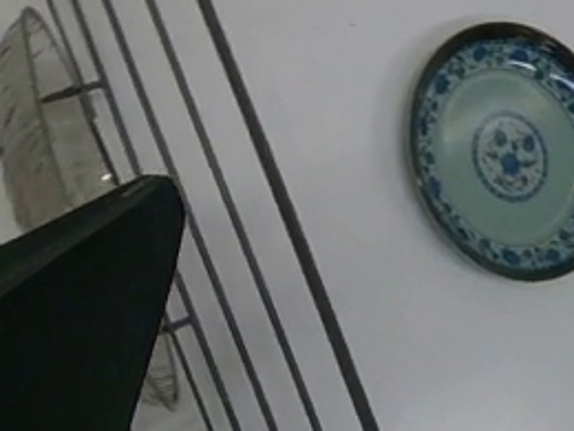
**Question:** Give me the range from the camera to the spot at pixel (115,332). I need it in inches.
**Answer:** 5.2

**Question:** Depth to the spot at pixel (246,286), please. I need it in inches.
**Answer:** 16.8

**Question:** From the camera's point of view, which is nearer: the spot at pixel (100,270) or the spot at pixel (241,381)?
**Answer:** spot at pixel (100,270)

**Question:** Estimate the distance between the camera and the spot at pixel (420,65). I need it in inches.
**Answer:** 19.0

